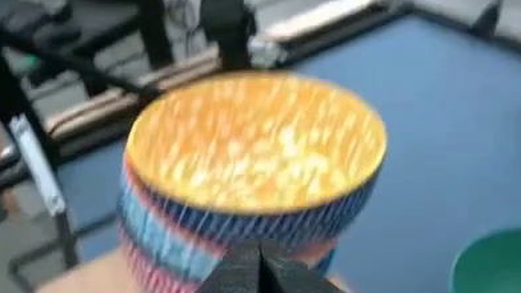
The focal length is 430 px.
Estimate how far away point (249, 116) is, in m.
0.26
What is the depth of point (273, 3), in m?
2.94
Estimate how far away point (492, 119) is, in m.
0.58
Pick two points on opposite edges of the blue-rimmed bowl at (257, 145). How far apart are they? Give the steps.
True size ~ 11.0 cm
Edge pixels: (127, 148), (378, 169)
Size in the image = sqrt((378 - 127)**2 + (169 - 148)**2) = 252 px
